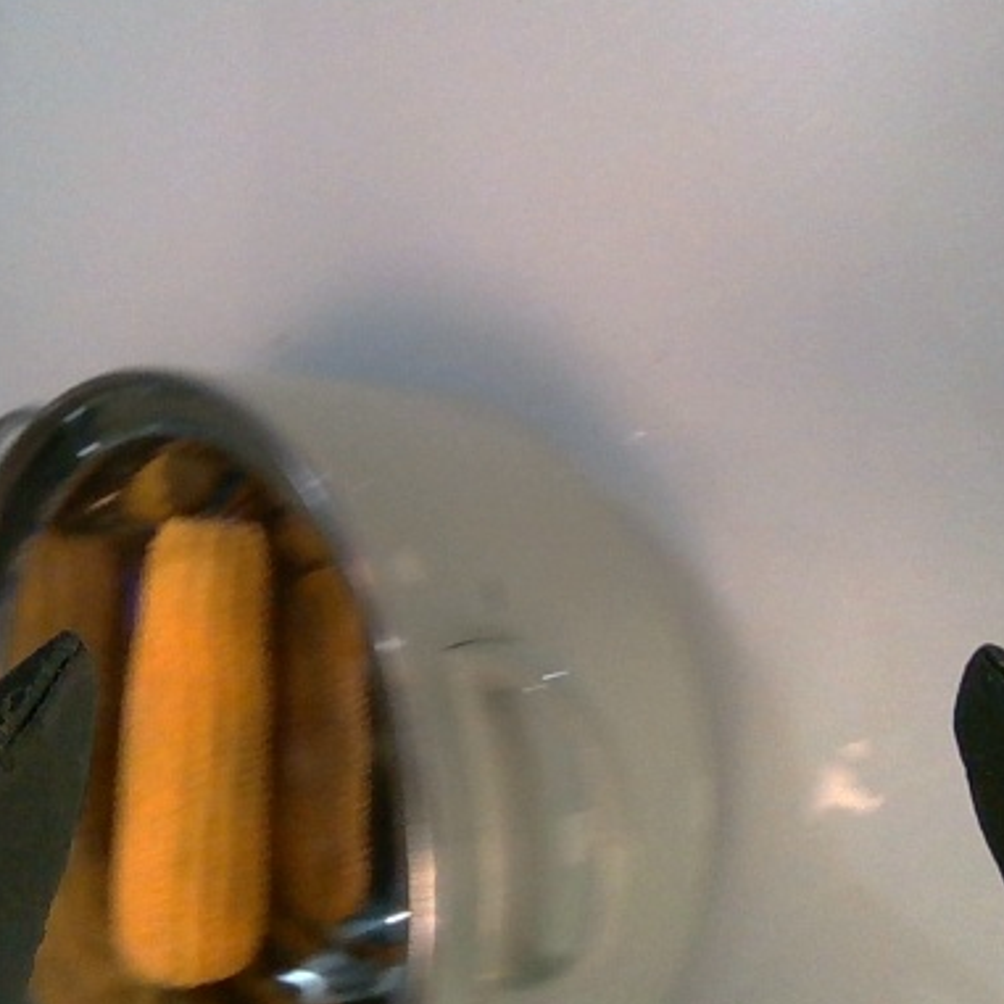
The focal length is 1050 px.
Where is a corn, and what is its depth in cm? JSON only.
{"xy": [188, 852], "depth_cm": 32.0}
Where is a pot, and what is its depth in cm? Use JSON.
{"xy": [533, 910], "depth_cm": 22.2}
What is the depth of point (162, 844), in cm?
32.0
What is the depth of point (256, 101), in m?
0.499
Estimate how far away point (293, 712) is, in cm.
33.9
